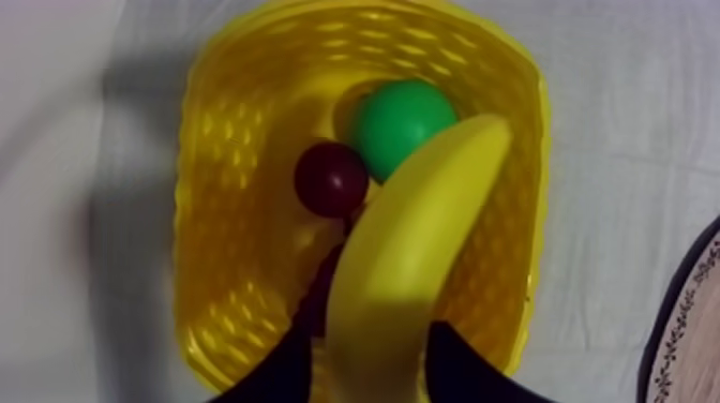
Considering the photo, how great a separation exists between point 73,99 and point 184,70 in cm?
9.8

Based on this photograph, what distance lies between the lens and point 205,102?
0.193 m

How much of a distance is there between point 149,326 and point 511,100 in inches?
12.93

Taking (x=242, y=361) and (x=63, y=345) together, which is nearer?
(x=242, y=361)

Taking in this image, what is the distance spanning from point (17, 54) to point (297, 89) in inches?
7.97

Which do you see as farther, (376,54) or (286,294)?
(286,294)

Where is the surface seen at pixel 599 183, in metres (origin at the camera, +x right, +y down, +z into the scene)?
(0.191, -0.017, 0.291)

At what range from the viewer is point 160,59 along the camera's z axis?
0.968ft

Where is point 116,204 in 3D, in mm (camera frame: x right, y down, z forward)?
(-206, -1, 307)

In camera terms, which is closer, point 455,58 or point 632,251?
point 455,58

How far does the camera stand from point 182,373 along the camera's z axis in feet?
1.045

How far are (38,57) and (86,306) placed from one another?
0.708 ft

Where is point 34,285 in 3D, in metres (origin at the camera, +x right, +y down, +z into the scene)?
(-0.244, 0.060, 0.237)

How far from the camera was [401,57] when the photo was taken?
0.233 metres

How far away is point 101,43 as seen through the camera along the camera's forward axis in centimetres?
28.3

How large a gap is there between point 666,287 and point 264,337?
0.341 metres

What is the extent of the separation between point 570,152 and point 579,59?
0.077m

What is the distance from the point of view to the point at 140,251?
12.24 inches

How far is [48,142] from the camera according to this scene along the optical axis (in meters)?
0.245

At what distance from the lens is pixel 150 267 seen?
31.2 cm

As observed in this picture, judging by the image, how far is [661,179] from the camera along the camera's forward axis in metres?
0.287
